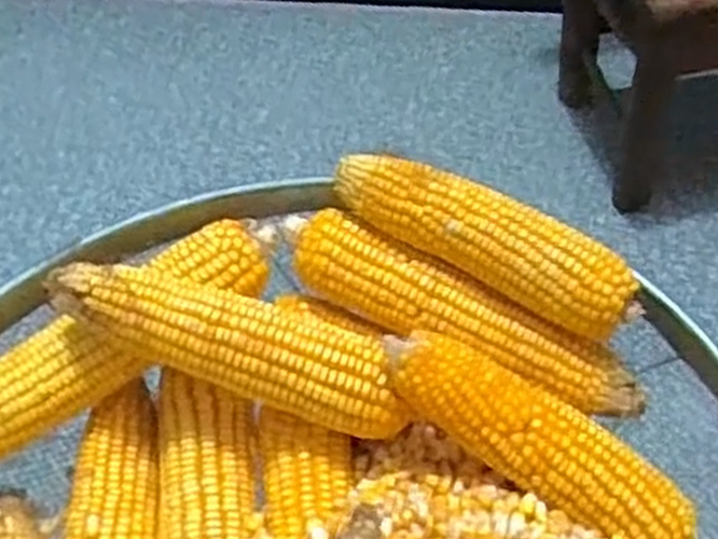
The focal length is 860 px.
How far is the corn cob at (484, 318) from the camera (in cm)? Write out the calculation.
Edge pixels: (293, 235), (640, 413)
Actual size ≈ 23.9 cm
Apparent size = √((640 - 293)² + (413 - 235)²) = 390 px
Depth = focal length · actual size / apparent size = 860 · 23.9 / 390 = 52.7 cm
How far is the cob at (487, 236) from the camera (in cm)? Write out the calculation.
Edge pixels: (341, 158), (629, 310)
Actual size ≈ 19.6 cm
Apparent size = √((629 - 341)² + (310 - 158)²) = 326 px
Depth = focal length · actual size / apparent size = 860 · 19.6 / 326 = 51.7 cm
